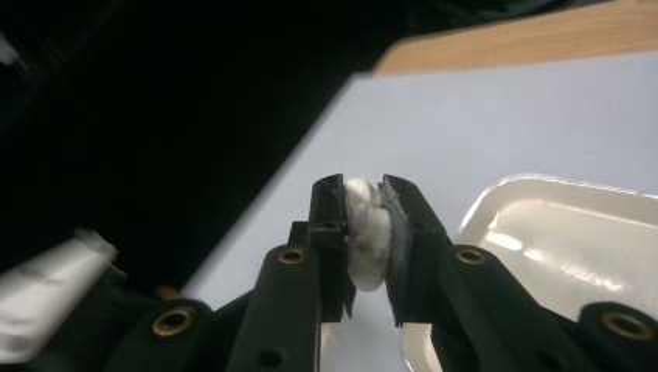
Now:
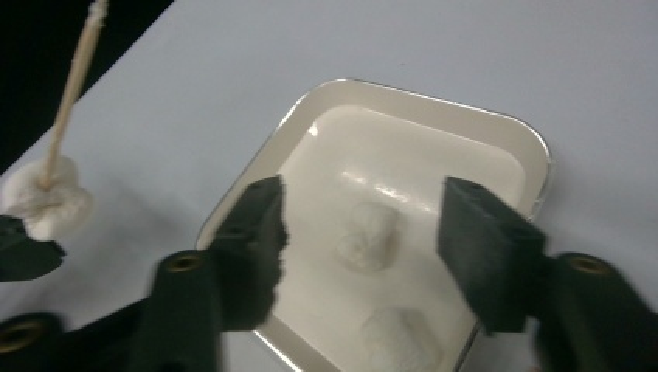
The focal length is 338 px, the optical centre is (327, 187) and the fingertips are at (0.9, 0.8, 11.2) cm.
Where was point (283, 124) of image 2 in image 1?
[468, 221]
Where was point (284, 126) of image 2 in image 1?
[469, 223]
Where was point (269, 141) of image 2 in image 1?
[457, 239]
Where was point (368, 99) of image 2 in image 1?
[553, 193]
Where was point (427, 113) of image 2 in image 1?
[622, 207]
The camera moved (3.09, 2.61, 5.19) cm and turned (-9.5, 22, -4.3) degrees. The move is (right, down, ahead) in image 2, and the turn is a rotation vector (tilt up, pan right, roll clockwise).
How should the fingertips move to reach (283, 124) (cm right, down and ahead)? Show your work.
Same point in image 1: (468, 221)
Lens distortion: small
Without the rotation = (468, 221) rotated by (9.5, -22, 4.3) degrees = (330, 169)
Disparity in x = 330 - 283 = 47 px
Pixels from centre = 330 - 327 = 3 px
Depth = (focal length · move right - pixels from centre · move ahead) / disparity = (338 · 3.09 - 3 · 5.19) / 47 = (1044.42 - 15.57) / 47 = 1028.85 / 47 = 21.9 cm
Right of the camera = (x - centre x) · depth / focal length = (283 - 327) · 21.9 / 338 = -2.9 cm
Down from the camera = (y - centre y) · depth / focal length = (124 - 187) · 21.9 / 338 = -4.1 cm
From the fingertips = (right, down, depth) - fingertips = (-2.9, -4.1, 21.9) - (0.9, 0.8, 11.2) = (-3.8, -4.9, 10.7) cm
Between the fingers? no
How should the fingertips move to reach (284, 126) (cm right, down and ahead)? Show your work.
Same point in image 1: (469, 223)
Lens distortion: small
Without the rotation = (469, 223) rotated by (9.5, -22, 4.3) degrees = (330, 171)
Disparity in x = 330 - 284 = 46 px
Pixels from centre = 330 - 327 = 3 px
Depth = (focal length · move right - pixels from centre · move ahead) / disparity = (338 · 3.09 - 3 · 5.19) / 46 = (1044.42 - 15.57) / 46 = 1028.85 / 46 = 22.4 cm
Right of the camera = (x - centre x) · depth / focal length = (284 - 327) · 22.4 / 338 = -2.8 cm
Down from the camera = (y - centre y) · depth / focal length = (126 - 187) · 22.4 / 338 = -4.0 cm
From the fingertips = (right, down, depth) - fingertips = (-2.8, -4.0, 22.4) - (0.9, 0.8, 11.2) = (-3.7, -4.8, 11.2) cm
Between the fingers? no
